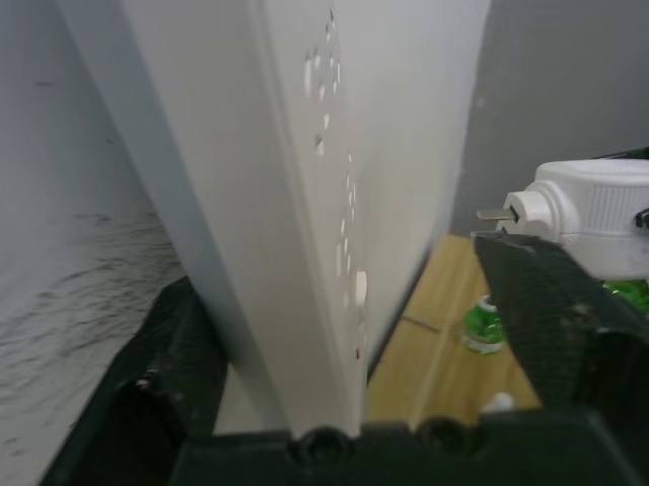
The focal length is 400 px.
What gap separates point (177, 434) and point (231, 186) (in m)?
0.043

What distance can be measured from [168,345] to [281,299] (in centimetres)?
2.1

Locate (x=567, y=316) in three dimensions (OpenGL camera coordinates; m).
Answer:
(0.041, -0.012, -0.066)

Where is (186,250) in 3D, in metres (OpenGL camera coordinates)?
(-0.024, -0.001, -0.071)

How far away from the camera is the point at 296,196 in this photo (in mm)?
65

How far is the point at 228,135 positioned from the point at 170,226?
2.0 centimetres

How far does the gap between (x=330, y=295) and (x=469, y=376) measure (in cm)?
37.5

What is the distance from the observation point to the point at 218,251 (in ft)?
0.222

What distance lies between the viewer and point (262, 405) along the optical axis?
94mm

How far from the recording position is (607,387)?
0.065 m

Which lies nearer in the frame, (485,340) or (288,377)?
(288,377)

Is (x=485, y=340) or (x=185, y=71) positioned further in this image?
(x=485, y=340)

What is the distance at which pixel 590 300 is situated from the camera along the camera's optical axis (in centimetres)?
6.6

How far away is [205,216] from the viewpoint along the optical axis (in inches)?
2.54

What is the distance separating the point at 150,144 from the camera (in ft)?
0.199

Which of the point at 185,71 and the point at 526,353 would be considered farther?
the point at 526,353

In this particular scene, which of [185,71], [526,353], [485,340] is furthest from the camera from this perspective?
[485,340]

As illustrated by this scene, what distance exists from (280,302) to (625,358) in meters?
0.058

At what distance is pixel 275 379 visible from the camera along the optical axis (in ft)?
0.285

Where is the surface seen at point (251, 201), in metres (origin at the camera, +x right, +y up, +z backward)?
(-0.011, 0.007, -0.064)

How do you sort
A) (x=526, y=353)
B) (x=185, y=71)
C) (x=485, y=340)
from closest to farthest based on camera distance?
1. (x=185, y=71)
2. (x=526, y=353)
3. (x=485, y=340)

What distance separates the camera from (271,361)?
0.274ft
